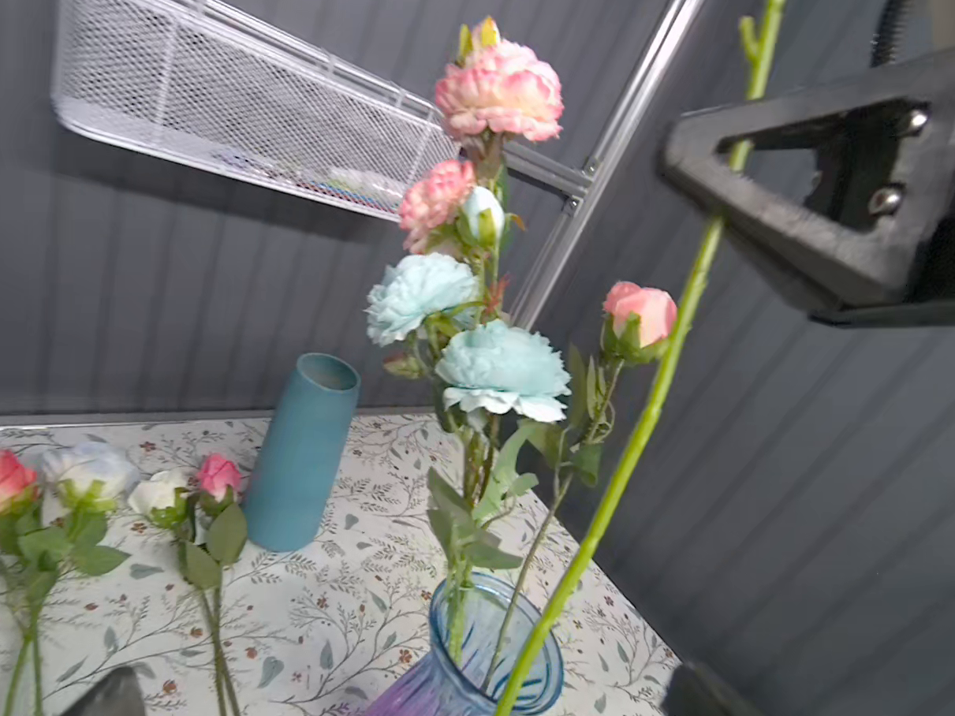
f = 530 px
In the picture, if the pink ruffled bloom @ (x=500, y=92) slid a little to the right, would the sideways gap between the pink ruffled bloom and the vase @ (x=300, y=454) widen?
A. no
B. yes
-> B
If a vertical line is drawn on the image halfway between the vase and the pink ruffled bloom, is the pink ruffled bloom to its right or left?
A. right
B. left
-> A
If this photo were flipped upside down, would the pink ruffled bloom appear above the vase?
A. no
B. yes
-> A
